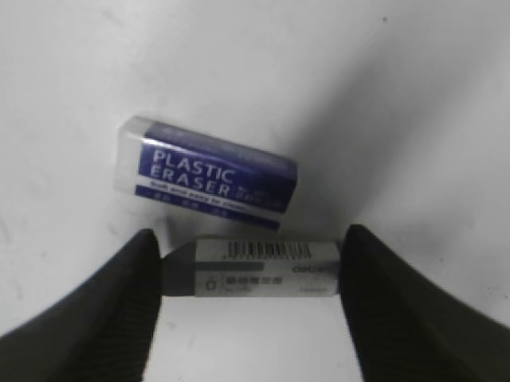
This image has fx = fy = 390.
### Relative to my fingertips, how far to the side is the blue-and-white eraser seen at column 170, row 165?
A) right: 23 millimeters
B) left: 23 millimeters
B

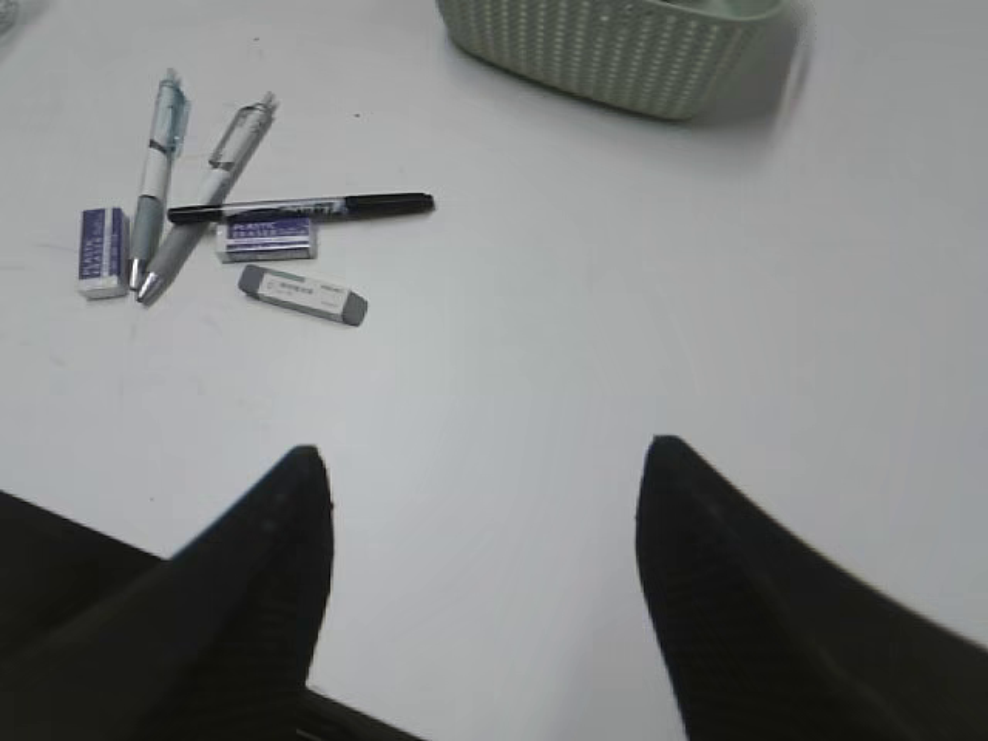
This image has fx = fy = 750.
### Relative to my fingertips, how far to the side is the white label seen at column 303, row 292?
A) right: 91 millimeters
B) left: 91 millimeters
B

